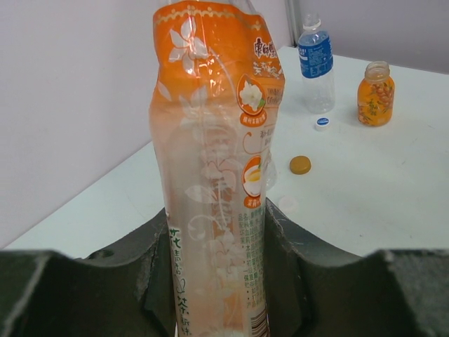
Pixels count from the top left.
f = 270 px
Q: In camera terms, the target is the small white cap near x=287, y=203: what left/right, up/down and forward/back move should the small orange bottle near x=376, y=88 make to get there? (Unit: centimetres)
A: left: 16.2, down: 20.8 and back: 0.5
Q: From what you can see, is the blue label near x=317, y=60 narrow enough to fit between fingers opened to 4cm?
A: No.
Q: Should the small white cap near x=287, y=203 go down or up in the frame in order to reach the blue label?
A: up
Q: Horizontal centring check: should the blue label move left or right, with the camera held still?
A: left
